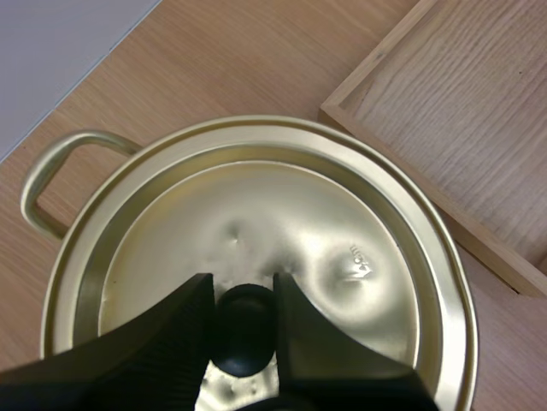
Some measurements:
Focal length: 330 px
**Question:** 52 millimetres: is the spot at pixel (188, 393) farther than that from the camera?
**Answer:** yes

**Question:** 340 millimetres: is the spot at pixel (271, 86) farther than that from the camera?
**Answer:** no

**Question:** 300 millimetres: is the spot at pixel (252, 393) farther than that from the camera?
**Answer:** no

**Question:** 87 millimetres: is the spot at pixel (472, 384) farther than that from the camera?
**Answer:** yes

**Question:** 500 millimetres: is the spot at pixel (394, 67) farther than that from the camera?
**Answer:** no

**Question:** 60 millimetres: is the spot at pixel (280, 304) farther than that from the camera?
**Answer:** yes

